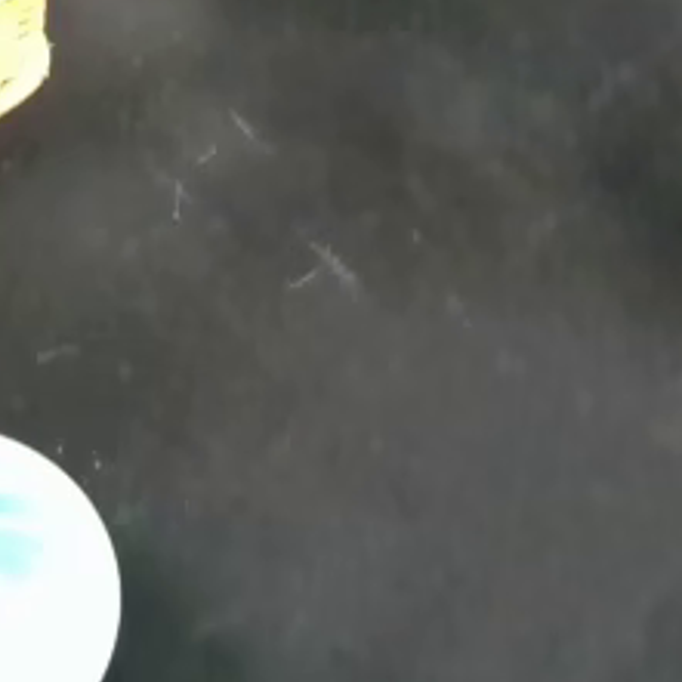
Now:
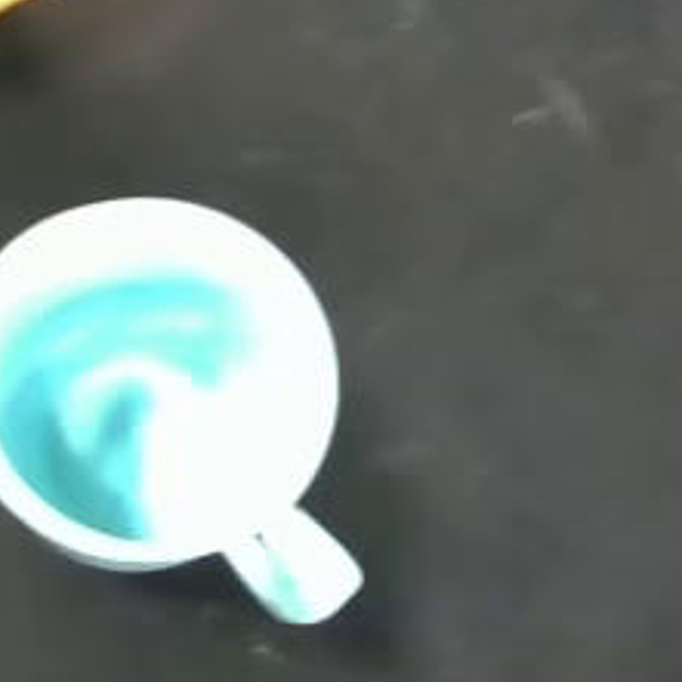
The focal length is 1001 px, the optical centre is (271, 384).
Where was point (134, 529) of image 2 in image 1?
out of view
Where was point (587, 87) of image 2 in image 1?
[352, 249]
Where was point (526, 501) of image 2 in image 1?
[350, 644]
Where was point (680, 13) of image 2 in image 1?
[425, 173]
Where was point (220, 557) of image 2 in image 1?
out of view
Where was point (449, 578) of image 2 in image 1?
out of view
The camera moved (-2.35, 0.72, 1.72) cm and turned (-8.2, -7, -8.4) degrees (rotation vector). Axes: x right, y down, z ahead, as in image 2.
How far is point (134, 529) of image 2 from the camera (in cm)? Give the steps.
Match in image 1: out of view, so can't triangulate
Depth by eye ≈ 29.2 cm
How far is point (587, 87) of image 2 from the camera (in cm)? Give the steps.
Match in image 1: (352, 249)
Lens distortion: small
Without the rotation = (352, 249) rotated by (8.2, 7, 8.4) degrees = (512, 119)
Parallax in x = 512 − 587 = -75 px
Pixels from centre = 512 − 271 = 241 px
Depth = (focal length × move right − pixels from centre × move ahead) / parallax = (1001 × (-2.35) − 241 × 1.72) / (-75) = (-2352.35 − 414.52) / (-75) = -2766.87 / (-75) = 36.9 cm
